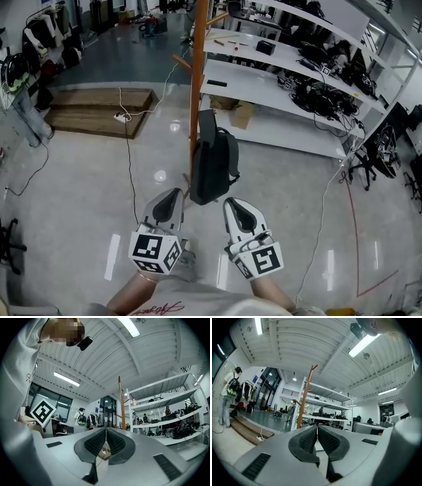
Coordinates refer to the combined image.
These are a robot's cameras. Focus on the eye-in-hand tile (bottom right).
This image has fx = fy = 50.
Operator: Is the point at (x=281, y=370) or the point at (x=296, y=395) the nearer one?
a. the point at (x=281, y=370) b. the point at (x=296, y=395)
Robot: a
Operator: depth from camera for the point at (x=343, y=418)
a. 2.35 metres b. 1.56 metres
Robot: b
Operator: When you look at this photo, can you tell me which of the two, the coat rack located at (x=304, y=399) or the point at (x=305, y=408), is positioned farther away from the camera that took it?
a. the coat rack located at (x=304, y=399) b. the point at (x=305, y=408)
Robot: b
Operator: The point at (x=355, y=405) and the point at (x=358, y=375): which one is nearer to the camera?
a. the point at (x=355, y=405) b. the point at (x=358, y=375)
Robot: b
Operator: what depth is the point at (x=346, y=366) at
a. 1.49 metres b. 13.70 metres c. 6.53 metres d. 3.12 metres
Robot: a
